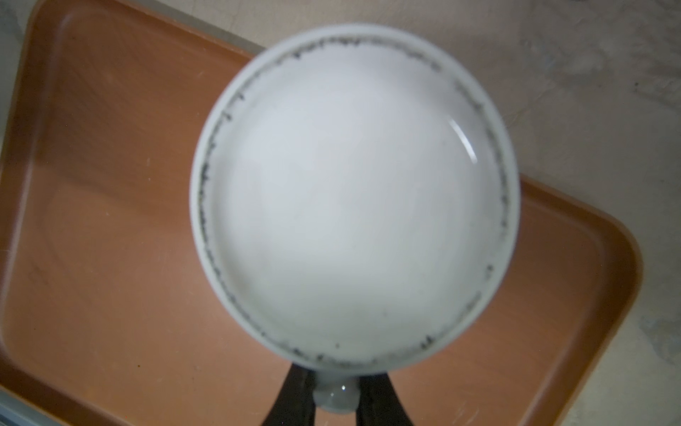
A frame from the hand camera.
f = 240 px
- The spot at pixel (491, 400) or the spot at pixel (343, 385), which one's closer?
- The spot at pixel (343, 385).
- Depth estimate for the spot at pixel (571, 251), please. Report lengths in meters. A rough figure will do.
- Approximately 0.14 m.
- how far is it the spot at pixel (65, 39) to the spot at pixel (571, 251)
Report lengths in meters. A rough figure will do.
- Approximately 0.34 m.
- What's the distance between the spot at pixel (343, 385) and the spot at pixel (491, 400), in meters? A rough figure will do.
- Approximately 0.14 m.
- What is the distance between the spot at pixel (211, 301) and the spot at pixel (492, 20), measured point to point, in meters? A rough figure will do.
- Approximately 0.24 m.
- What's the depth of the spot at pixel (492, 20) in this frame, in meters? A rough figure will do.
- Approximately 0.14 m.
- So how far away from us is the spot at pixel (211, 301) in this picture, in meters? A rough figure will do.
- Approximately 0.16 m.
